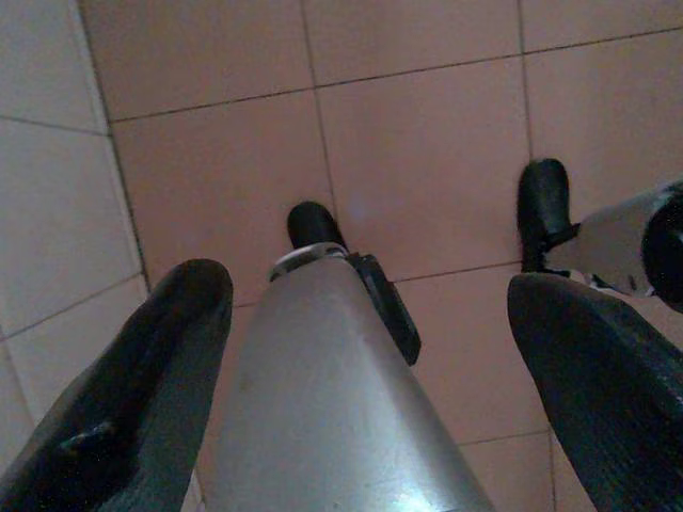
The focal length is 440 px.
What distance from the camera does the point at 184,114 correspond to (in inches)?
23.26

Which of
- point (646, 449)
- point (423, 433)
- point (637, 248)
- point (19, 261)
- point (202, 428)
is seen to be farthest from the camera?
point (19, 261)

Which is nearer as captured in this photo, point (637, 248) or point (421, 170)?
point (637, 248)

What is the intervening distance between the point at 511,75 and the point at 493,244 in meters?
0.23

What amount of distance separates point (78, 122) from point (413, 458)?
23.48 inches

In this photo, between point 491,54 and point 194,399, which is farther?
point 491,54

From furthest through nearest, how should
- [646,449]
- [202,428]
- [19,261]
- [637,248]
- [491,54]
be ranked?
[491,54] > [19,261] > [637,248] > [202,428] > [646,449]

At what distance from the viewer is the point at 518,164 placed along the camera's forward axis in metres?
0.61

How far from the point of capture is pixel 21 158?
18.12 inches

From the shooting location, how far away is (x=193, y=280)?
0.285 ft

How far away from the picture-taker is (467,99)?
58.5cm

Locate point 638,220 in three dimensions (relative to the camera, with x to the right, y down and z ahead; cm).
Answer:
(23.3, -2.9, 34.0)

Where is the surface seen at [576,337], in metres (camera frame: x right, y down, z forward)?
(0.041, 0.014, 0.077)

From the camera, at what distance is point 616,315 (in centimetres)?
7.4

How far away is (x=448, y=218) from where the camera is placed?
0.62 meters

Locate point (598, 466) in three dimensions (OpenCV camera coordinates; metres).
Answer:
(0.042, 0.035, 0.072)

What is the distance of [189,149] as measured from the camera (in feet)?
1.97

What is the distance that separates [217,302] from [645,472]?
0.08 metres

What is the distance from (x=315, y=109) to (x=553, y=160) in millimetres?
341

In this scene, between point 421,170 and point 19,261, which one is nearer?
point 19,261

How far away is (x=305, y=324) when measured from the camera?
16.5 centimetres

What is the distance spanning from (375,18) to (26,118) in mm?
434

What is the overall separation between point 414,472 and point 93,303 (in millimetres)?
550
